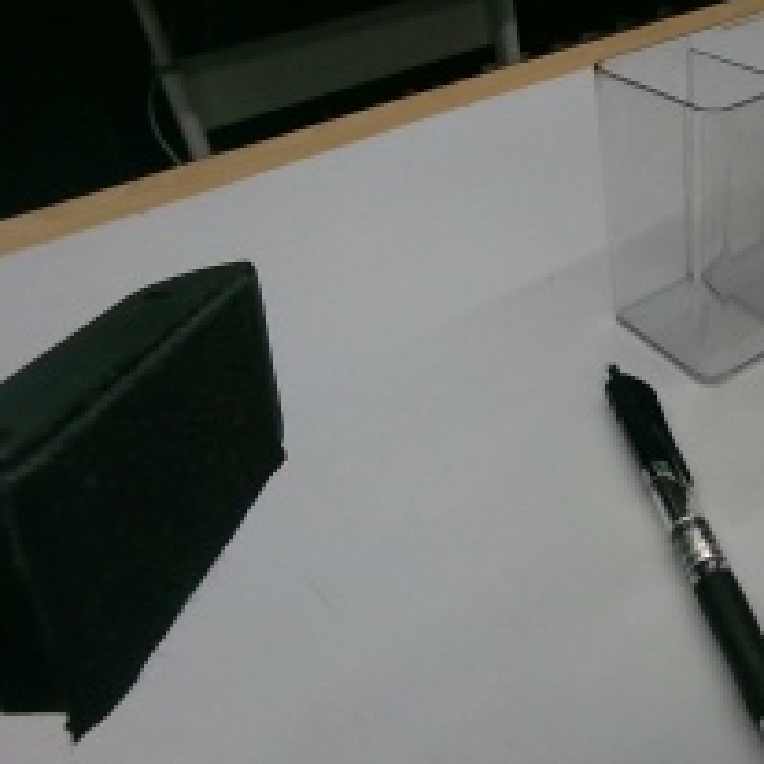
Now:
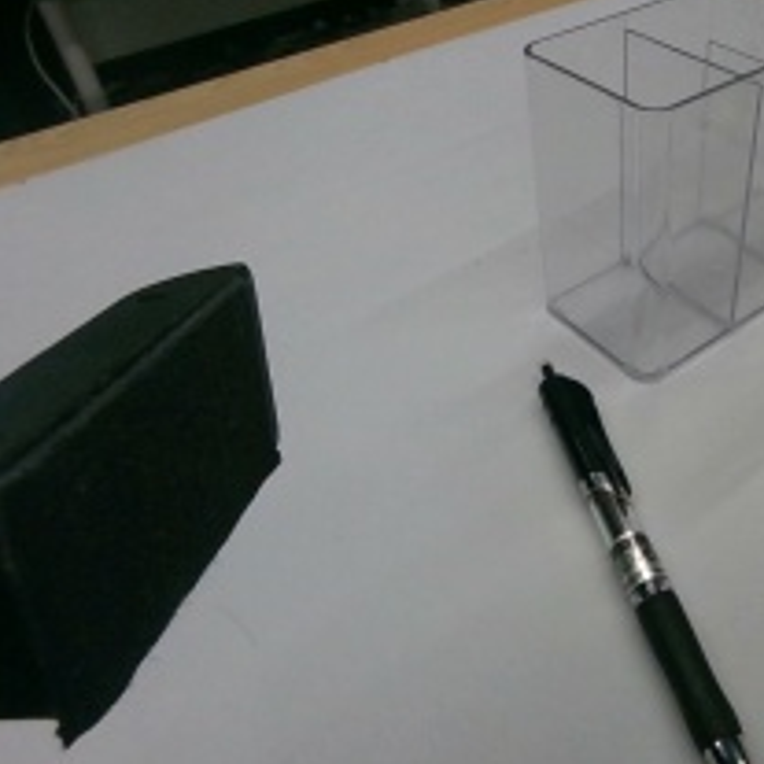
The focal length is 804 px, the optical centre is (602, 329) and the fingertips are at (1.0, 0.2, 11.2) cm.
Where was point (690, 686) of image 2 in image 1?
[746, 658]
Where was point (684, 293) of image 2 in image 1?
[748, 304]
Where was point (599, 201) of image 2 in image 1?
[665, 208]
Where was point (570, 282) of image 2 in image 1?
[638, 294]
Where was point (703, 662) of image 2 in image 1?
[759, 636]
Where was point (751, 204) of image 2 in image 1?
out of view
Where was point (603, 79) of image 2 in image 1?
[668, 88]
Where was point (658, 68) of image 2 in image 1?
[721, 79]
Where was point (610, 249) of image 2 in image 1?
[677, 262]
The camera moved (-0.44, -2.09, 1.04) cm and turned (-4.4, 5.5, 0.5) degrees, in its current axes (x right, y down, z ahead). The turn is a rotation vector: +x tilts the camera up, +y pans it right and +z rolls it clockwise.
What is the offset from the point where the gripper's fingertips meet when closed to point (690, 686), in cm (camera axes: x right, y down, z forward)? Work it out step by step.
Same point in image 1: (746, 658)
Lens distortion: small
Without the rotation = (746, 658) rotated by (4.4, -5.5, -0.5) degrees = (667, 584)
Parallax in y = 584 - 686 = -102 px
Pixels from centre = 584 - 329 = 255 px
Depth = (focal length * move down - pixels from centre * move ahead) / parallax = (804 * (-2.09) - 255 * 1.04) / (-102) = (-1680.36 - 265.2) / (-102) = -1945.56 / (-102) = 19.1 cm
Right of the camera = (x - centre x) * depth / focal length = (690 - 602) * 19.1 / 804 = 2.1 cm
Down from the camera = (y - centre y) * depth / focal length = (686 - 329) * 19.1 / 804 = 8.5 cm
From the fingertips = (right, down, depth) - fingertips = (2.1, 8.5, 19.1) - (1.0, 0.2, 11.2) = (1.1, 8.3, 7.9) cm
Is that point where the fingertips would close? no
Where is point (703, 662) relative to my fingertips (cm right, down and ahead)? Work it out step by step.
Same point in image 1: (759, 636)
Lens distortion: small
Without the rotation = (759, 636) rotated by (4.4, -5.5, -0.5) degrees = (679, 562)
Parallax in y = 562 - 662 = -100 px
Pixels from centre = 562 - 329 = 233 px
Depth = (focal length * move down - pixels from centre * move ahead) / parallax = (804 * (-2.09) - 233 * 1.04) / (-100) = (-1680.36 - 242.32) / (-100) = -1922.68 / (-100) = 19.2 cm
Right of the camera = (x - centre x) * depth / focal length = (703 - 602) * 19.2 / 804 = 2.4 cm
Down from the camera = (y - centre y) * depth / focal length = (662 - 329) * 19.2 / 804 = 8.0 cm
From the fingertips = (right, down, depth) - fingertips = (2.4, 8.0, 19.2) - (1.0, 0.2, 11.2) = (1.4, 7.8, 8.0) cm
Is that point where the fingertips would close? no
